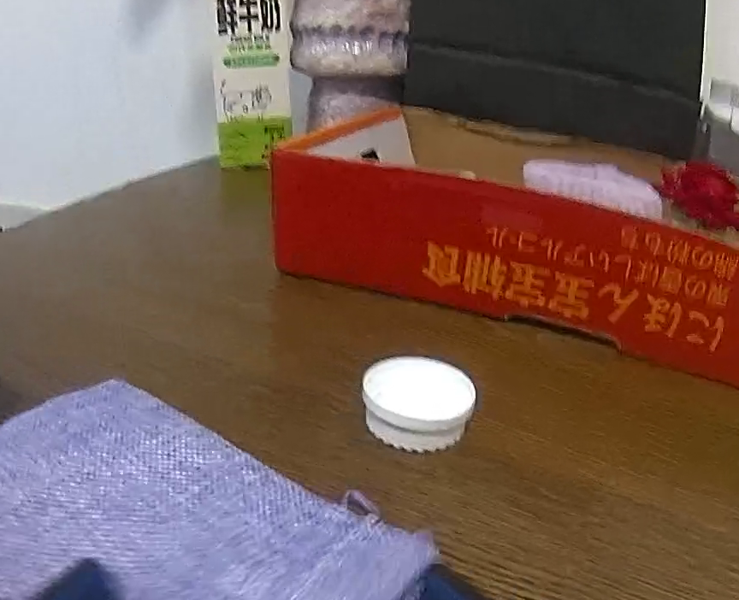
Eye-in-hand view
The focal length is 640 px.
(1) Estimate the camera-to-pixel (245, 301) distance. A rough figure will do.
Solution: Approximately 32 cm.
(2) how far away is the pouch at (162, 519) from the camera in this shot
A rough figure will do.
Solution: Depth: 15 cm.
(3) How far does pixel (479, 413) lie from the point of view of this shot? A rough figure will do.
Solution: 24 cm, roughly.
